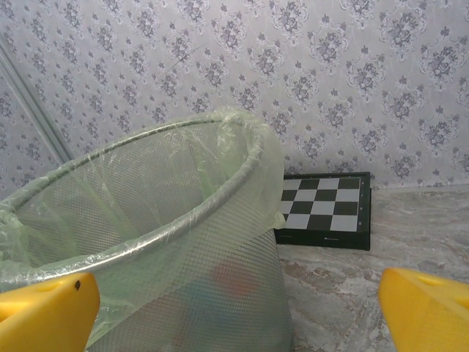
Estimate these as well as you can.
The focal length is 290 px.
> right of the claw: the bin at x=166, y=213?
Nope
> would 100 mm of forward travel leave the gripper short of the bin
Yep
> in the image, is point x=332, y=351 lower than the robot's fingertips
Yep
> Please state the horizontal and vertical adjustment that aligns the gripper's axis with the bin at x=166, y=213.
Left: 102 mm / down: 159 mm
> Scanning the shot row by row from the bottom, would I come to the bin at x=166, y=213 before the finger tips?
Nope
